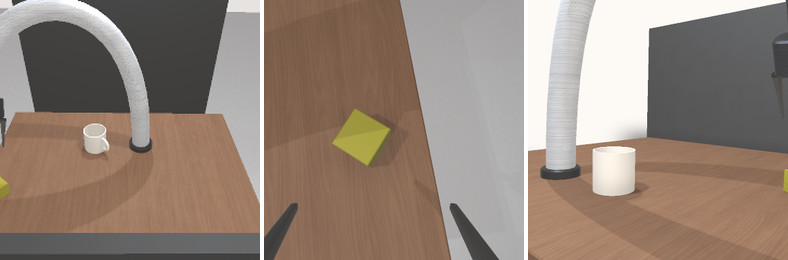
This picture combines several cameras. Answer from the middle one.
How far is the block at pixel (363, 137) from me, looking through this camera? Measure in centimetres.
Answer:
23.0 cm from the camera.
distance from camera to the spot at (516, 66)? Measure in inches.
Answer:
Depth: 50.7 in.
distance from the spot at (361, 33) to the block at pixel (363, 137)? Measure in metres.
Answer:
approx 0.163 m
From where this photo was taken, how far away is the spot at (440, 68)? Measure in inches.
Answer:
Roughly 50.6 in.
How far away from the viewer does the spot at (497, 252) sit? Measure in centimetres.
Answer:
Looks like 109.8 cm.
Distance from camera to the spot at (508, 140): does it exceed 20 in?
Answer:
yes
